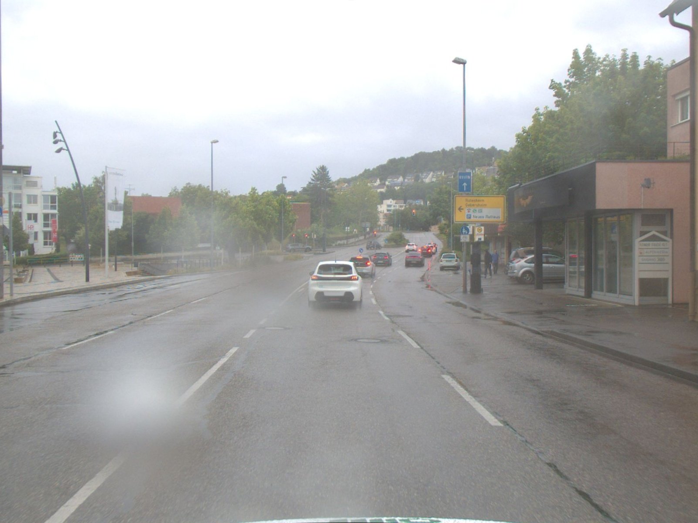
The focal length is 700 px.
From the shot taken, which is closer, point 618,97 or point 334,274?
point 334,274

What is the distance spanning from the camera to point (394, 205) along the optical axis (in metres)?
32.4

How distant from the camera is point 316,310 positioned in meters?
20.7

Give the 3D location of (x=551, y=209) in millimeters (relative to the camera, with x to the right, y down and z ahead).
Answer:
(9013, -2207, 31347)

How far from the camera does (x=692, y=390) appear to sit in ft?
28.3

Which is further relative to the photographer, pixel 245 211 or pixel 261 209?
pixel 261 209

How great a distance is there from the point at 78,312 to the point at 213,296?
7653 mm

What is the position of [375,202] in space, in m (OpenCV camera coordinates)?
(1.22, -2.58, 32.49)

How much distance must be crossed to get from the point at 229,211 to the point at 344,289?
4038 cm

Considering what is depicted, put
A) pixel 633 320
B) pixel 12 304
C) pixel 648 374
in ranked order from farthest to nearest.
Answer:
pixel 12 304 > pixel 633 320 > pixel 648 374

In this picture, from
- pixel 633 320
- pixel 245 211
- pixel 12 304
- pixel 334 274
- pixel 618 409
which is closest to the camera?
pixel 618 409

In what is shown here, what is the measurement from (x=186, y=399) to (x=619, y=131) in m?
31.0

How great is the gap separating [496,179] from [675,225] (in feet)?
89.4

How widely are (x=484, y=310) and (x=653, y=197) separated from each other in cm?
623

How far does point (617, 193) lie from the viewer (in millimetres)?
21918

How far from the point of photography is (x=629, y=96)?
33.9 metres

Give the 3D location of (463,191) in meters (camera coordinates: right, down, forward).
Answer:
(5.23, -3.06, 32.08)

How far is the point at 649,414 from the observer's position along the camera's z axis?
720cm

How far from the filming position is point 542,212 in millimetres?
31488

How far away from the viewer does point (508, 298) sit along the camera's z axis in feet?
85.9

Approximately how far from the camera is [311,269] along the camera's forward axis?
21.4 m

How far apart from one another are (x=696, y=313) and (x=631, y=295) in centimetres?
688

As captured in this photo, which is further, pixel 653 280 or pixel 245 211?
pixel 245 211
